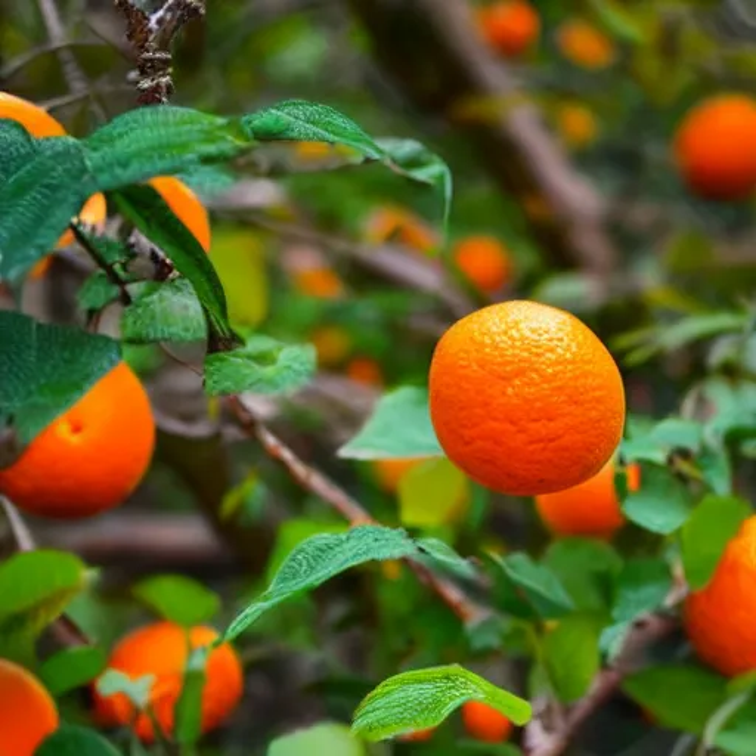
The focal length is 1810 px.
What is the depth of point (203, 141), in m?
0.511
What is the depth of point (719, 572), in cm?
70.3
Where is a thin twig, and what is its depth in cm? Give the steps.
Position in the image: (349, 508)
Endpoints: (228, 402), (479, 620)
Span in pixels = sqrt((479 - 228)^2 + (620 - 402)^2) = 332 px
Actual span: about 14.3 cm
Depth = focal length * actual span / span in pixels = 1810 * 14.3 / 332 = 78.0 cm
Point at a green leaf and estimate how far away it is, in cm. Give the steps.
Position in the image: (324, 566)
Endpoints: (219, 641), (402, 530)
Span in pixels = sqrt((402 - 219)^2 + (641 - 530)^2) = 214 px
Actual span: about 6.8 cm
Depth = focal length * actual span / span in pixels = 1810 * 6.8 / 214 = 57.5 cm
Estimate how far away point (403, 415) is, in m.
0.736
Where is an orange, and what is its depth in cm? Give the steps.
Position in the image: (526, 399)
Endpoints: (446, 332), (606, 462)
Span in pixels = sqrt((606 - 446)^2 + (462 - 332)^2) = 206 px
Actual span: about 6.9 cm
Depth = focal length * actual span / span in pixels = 1810 * 6.9 / 206 = 60.6 cm
